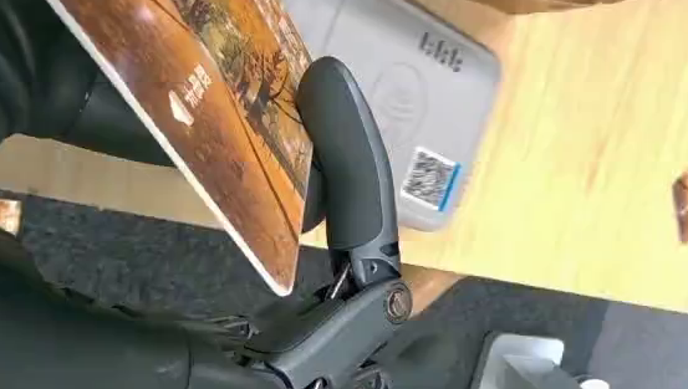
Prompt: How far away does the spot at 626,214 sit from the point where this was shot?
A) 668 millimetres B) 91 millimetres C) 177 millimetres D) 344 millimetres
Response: D

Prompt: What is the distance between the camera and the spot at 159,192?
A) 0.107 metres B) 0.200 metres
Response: B

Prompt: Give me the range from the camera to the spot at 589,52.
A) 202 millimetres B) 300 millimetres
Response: B

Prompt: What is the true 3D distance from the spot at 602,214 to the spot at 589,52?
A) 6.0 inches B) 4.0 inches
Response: B

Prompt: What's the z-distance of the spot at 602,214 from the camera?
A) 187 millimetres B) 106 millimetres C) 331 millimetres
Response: C

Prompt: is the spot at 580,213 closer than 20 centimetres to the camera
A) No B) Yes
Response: A

